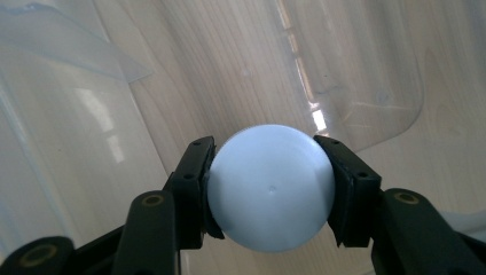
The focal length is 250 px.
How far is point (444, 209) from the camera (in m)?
0.176
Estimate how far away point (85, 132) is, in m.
0.149
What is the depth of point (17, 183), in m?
0.149
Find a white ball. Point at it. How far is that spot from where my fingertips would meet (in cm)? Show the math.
Where the fingertips would meet: pixel (262, 152), depth ≈ 11.2 cm
White ball: pixel (271, 185), depth ≈ 7.8 cm
Forward = object depth − fingertip depth = 7.8 − 11.2 = -3.4 cm
Right of the fingertips ≈ 0.0 cm
Down from the fingertips ≈ 0.8 cm
Distance = √(forward² + right² + down²) = √((-3.4)² + 0.0² + 0.8²) = 3.5 cm
